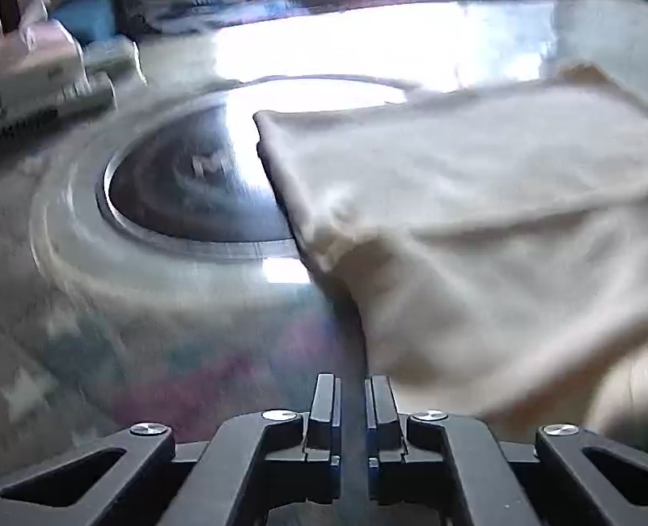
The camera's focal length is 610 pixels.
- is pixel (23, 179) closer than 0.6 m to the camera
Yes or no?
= Yes
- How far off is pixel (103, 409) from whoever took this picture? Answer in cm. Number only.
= 21.9
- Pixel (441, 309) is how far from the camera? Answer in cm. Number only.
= 21.6
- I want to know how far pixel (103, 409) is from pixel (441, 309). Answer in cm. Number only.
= 13.5
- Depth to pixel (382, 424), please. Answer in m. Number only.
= 0.111
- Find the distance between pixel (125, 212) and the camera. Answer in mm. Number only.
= 355
